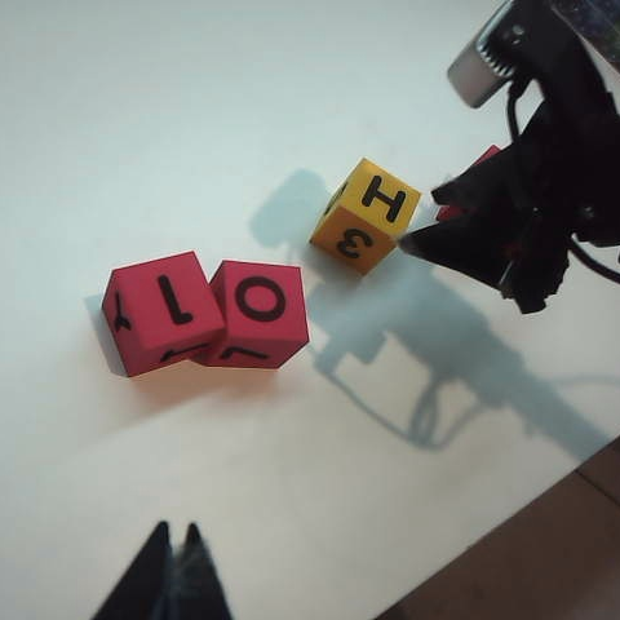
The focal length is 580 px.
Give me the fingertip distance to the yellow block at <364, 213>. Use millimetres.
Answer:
333 millimetres
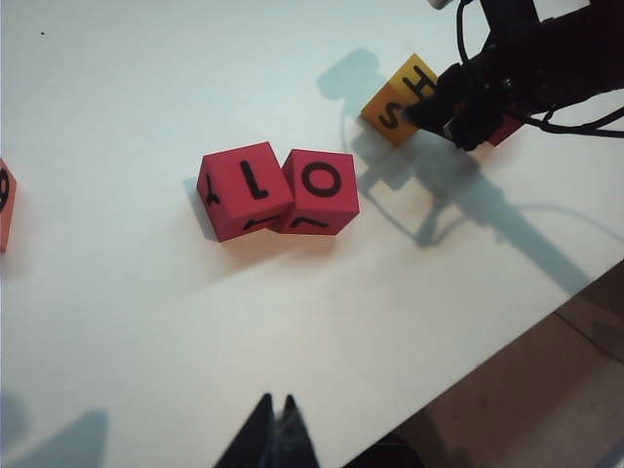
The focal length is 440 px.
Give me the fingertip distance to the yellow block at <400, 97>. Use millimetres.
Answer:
342 millimetres
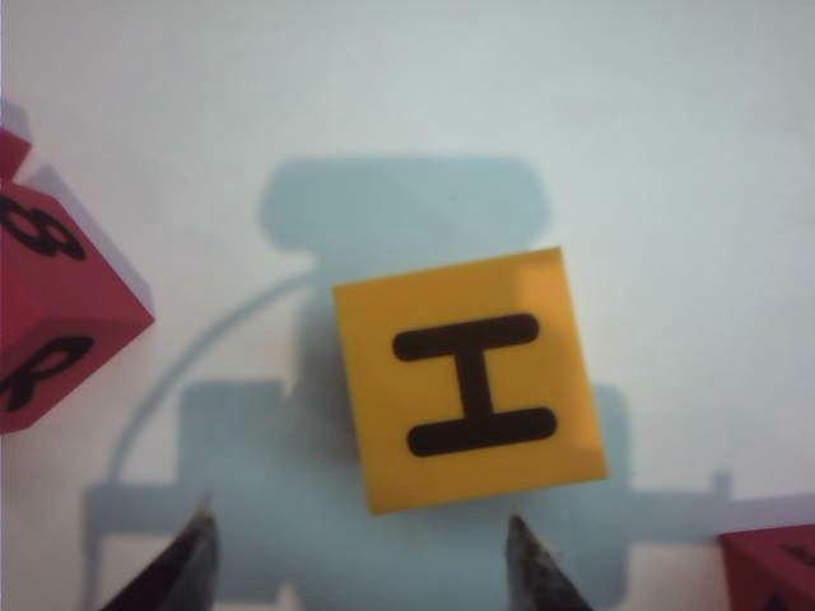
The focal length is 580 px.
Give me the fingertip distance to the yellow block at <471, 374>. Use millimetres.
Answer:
40 millimetres
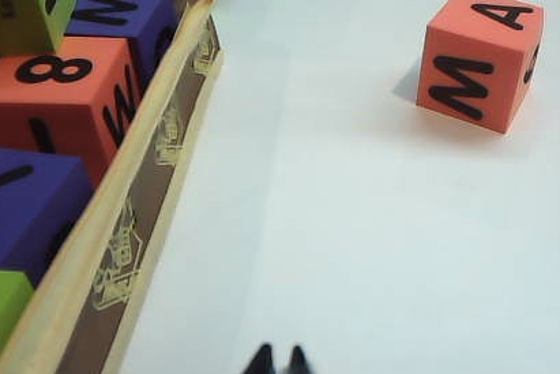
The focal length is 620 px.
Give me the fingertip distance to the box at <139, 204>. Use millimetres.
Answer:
162 millimetres
